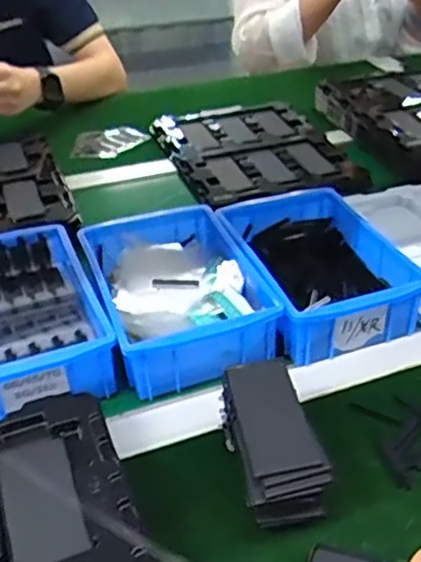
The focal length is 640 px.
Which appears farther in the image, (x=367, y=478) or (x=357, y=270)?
(x=357, y=270)

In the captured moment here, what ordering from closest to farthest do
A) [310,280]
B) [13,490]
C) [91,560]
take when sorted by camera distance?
1. [91,560]
2. [13,490]
3. [310,280]

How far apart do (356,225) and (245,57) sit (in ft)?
2.706

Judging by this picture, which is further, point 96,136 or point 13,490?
point 96,136

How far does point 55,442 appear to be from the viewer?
44.2 centimetres

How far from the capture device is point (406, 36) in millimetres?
1539

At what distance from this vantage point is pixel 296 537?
408mm

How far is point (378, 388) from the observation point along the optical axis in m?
0.516

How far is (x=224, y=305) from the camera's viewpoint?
0.574 meters

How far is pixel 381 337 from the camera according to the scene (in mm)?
564

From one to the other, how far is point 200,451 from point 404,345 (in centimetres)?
21.3

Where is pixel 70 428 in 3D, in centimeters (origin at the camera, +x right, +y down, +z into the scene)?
(-9.6, 10.2, 45.1)

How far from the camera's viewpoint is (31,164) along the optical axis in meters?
0.901

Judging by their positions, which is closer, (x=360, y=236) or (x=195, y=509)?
(x=195, y=509)

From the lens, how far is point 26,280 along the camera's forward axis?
2.114ft

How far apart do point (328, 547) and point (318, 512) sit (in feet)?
0.074

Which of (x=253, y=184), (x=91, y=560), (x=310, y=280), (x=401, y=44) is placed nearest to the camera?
(x=91, y=560)

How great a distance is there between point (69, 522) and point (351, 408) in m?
0.229

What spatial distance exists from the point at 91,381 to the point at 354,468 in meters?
0.218

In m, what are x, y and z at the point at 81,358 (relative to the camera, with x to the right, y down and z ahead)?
(-0.097, 0.060, 0.503)

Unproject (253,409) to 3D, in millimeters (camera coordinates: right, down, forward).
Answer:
(30, 87, 431)

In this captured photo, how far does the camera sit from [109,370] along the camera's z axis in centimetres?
52.4

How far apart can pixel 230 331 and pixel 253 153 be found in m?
0.453
